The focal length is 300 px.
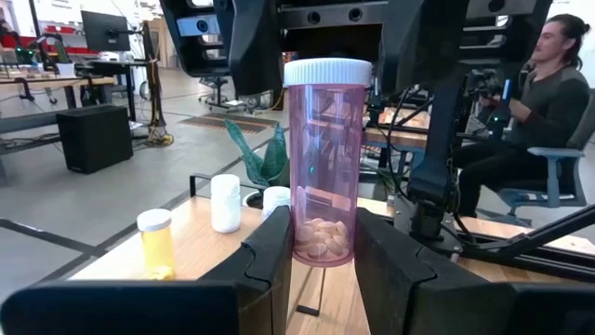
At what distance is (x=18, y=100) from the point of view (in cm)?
288.5

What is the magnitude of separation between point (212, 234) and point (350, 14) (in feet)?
0.905

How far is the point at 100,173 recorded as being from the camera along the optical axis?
2955 mm

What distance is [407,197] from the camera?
1.985ft

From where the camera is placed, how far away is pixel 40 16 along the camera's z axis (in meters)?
3.707

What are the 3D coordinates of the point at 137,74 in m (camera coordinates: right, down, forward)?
(-2.337, -1.369, 4.305)

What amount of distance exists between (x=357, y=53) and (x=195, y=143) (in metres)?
4.148

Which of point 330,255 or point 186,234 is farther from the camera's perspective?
point 186,234

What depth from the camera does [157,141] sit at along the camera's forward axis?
12.867ft

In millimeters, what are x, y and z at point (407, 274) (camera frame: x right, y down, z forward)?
(22, 22, 62)

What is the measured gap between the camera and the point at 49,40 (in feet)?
11.161

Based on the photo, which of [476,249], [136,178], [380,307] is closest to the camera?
[380,307]

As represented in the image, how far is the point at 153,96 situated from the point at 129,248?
4539 millimetres

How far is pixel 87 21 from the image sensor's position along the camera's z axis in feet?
11.067

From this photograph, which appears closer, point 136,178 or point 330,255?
point 330,255

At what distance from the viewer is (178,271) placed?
282 mm

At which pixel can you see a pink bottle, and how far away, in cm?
(323, 177), 9.2 cm

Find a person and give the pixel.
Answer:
(558, 88)

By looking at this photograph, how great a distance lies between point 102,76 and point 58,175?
1197 millimetres
